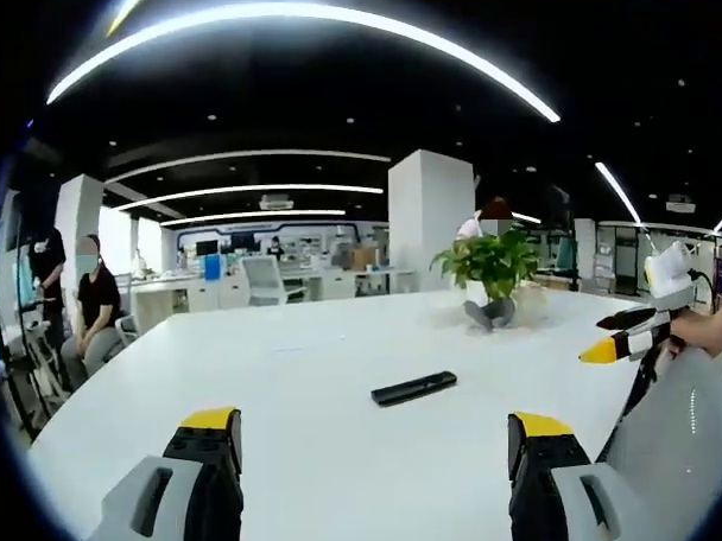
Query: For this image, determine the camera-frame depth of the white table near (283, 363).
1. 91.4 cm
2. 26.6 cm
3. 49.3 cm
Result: 3
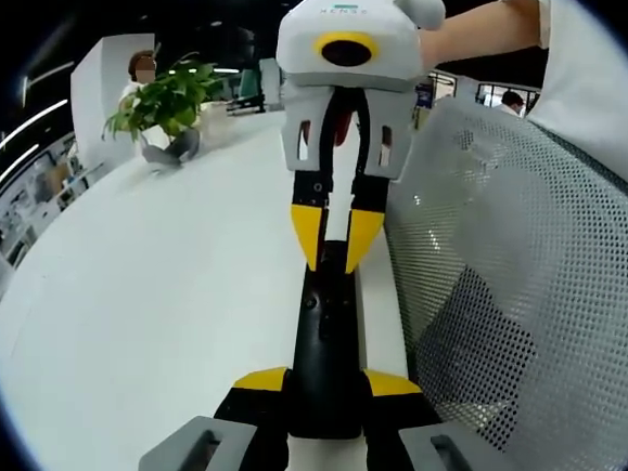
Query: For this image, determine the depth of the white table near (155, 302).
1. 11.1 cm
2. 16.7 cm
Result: 2
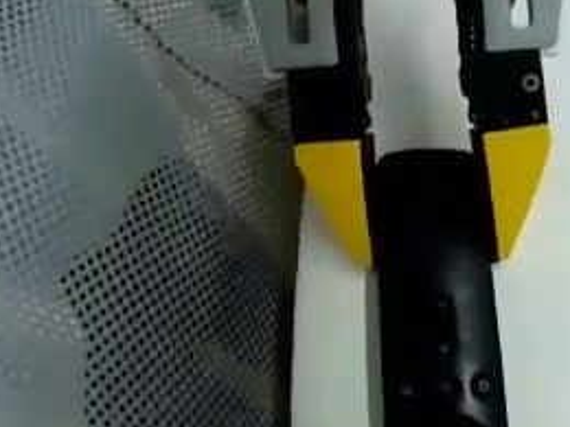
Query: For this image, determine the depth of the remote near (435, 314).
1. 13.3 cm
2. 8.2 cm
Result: 1
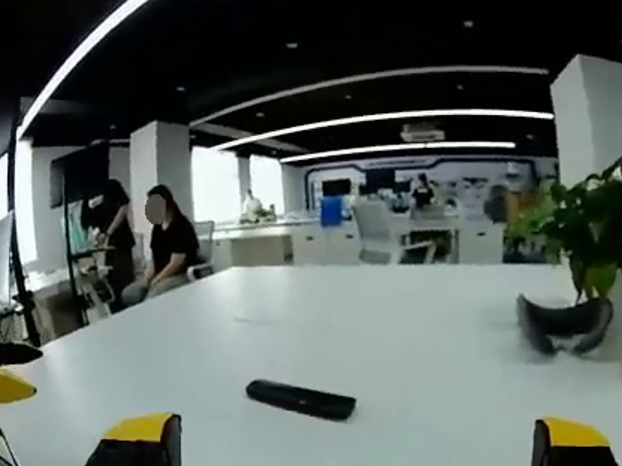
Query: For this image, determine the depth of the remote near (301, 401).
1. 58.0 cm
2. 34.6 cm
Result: 2
